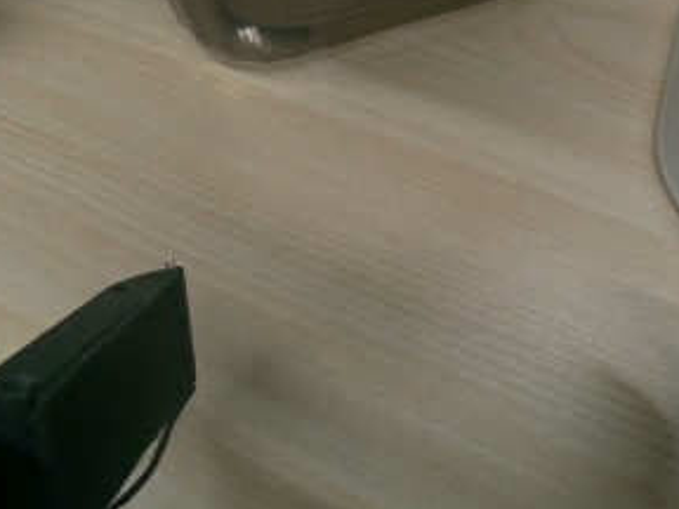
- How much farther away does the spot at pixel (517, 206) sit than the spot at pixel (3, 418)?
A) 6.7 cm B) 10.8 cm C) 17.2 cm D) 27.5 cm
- A
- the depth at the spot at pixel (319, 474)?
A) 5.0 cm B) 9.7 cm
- B
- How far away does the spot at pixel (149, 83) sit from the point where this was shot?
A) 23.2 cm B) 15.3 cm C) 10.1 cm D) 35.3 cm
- B
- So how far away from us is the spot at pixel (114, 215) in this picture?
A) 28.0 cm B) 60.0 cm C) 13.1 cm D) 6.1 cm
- C
